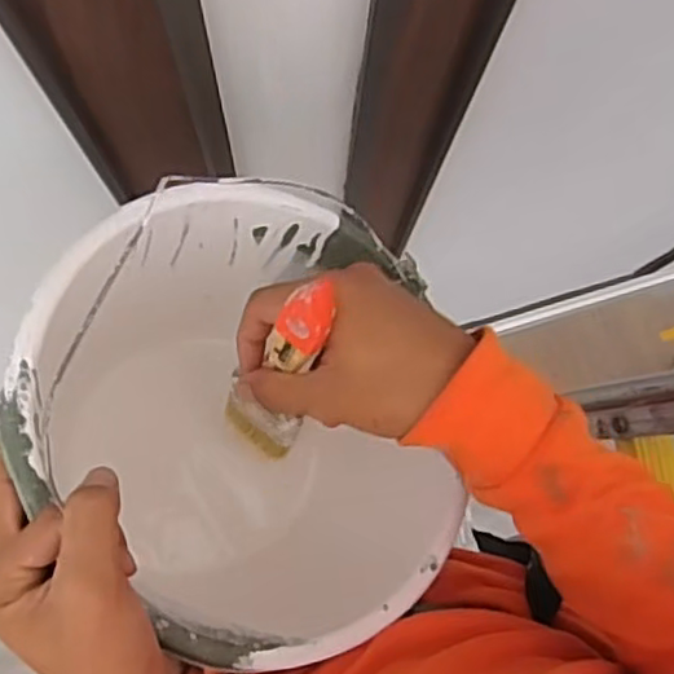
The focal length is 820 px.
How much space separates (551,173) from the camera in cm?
177.9

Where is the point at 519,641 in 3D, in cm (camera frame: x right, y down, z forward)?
(8.9, 15.0, 40.6)

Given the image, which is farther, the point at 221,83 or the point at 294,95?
the point at 294,95

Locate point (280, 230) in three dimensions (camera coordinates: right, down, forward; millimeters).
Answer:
(-34, -61, 482)

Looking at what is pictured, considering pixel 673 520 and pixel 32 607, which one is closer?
pixel 32 607

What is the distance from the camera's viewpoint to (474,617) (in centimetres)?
42.8

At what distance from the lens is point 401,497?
56.4 cm

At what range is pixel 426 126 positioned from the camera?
75.4 centimetres

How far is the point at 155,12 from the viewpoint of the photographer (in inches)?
17.38

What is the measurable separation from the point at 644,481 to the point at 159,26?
0.343 metres

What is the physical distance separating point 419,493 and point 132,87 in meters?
0.322

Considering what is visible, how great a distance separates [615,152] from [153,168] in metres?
1.263

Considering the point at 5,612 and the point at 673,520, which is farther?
the point at 673,520

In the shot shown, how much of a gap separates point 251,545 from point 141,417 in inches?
4.59

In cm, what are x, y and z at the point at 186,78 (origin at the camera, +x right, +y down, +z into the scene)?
(-9.4, -15.8, 50.8)

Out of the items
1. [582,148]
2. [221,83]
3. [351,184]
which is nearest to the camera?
[221,83]

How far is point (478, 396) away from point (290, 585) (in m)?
0.259

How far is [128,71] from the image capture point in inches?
19.10

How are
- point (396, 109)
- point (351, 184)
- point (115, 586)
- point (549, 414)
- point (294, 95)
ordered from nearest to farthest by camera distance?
point (115, 586)
point (549, 414)
point (294, 95)
point (396, 109)
point (351, 184)

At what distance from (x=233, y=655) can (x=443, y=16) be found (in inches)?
16.64

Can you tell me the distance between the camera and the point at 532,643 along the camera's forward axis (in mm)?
404

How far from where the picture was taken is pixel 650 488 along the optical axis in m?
0.379

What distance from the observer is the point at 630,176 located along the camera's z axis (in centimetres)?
172.3
